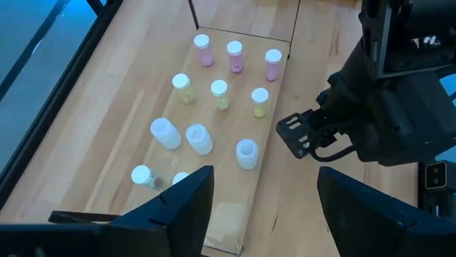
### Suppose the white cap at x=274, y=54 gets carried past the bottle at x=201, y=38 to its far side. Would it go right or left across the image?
left

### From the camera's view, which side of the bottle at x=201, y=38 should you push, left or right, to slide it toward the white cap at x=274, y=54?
left

